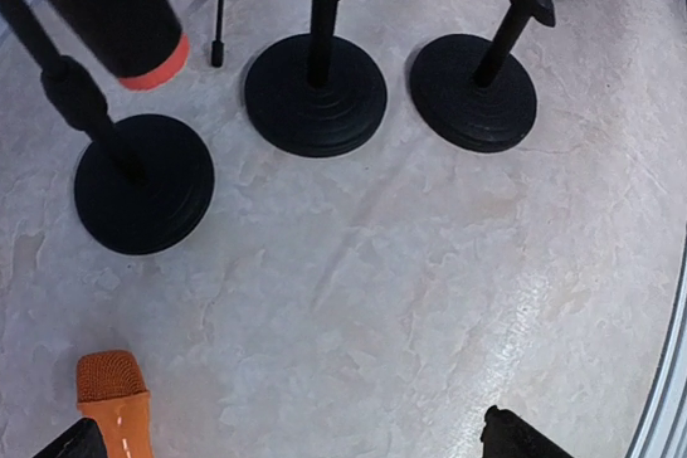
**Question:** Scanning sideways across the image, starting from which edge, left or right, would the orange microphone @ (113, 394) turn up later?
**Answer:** right

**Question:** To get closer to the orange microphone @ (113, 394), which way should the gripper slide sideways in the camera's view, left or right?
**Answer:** left

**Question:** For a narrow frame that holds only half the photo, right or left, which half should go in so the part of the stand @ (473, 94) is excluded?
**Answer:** left

